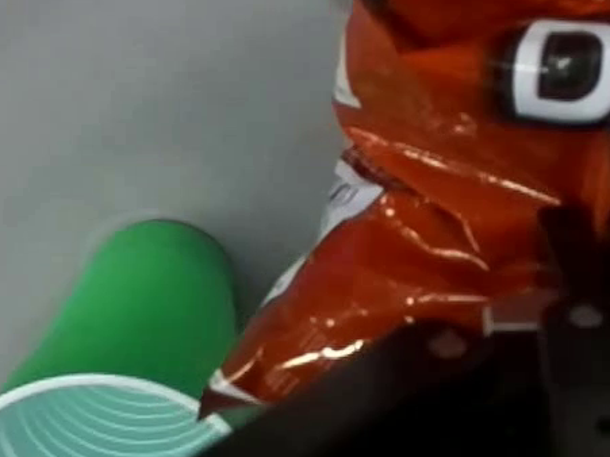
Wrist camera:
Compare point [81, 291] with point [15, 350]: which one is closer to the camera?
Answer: point [81, 291]
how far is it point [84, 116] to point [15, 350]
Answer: about 113 mm
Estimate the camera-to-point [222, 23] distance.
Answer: about 355 mm
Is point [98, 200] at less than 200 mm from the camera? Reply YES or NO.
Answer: NO
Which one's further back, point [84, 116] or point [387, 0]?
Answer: point [84, 116]
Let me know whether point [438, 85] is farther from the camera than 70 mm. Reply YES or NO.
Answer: YES
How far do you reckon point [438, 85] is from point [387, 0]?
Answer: about 16 mm
